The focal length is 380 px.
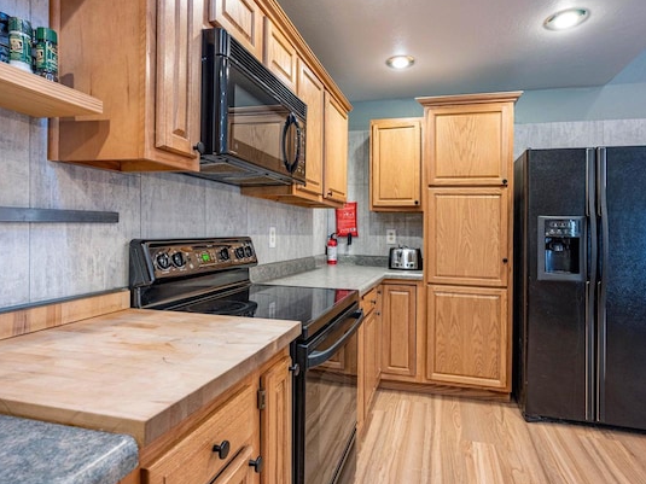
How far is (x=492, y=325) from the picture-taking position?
2.53 m

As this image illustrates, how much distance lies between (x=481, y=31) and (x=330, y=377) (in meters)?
2.12

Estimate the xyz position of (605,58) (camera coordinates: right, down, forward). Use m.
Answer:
(1.90, -1.23, 2.46)

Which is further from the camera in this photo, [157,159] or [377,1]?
[377,1]

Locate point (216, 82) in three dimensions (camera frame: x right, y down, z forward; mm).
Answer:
(-309, -467, 1141)

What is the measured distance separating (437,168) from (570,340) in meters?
1.37

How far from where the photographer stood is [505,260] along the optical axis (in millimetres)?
2497

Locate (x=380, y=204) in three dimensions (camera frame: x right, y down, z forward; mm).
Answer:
(460, -294, 2973)

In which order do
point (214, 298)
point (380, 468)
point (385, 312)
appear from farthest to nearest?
1. point (385, 312)
2. point (380, 468)
3. point (214, 298)

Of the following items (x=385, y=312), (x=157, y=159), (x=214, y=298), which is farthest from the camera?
(x=385, y=312)

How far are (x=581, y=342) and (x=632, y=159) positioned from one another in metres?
1.09

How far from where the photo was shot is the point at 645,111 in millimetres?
2797

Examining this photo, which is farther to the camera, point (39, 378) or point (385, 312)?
point (385, 312)

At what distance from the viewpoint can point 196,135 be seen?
1.14 metres

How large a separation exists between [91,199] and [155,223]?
0.86 ft

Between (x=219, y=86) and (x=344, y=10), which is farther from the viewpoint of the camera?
(x=344, y=10)

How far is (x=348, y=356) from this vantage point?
5.27ft

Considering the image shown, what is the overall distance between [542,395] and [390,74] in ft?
7.93

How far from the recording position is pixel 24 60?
88cm

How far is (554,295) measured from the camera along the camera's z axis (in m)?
2.22

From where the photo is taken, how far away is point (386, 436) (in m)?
2.14

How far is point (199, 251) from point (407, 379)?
186 centimetres

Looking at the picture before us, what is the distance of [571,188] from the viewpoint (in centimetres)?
217
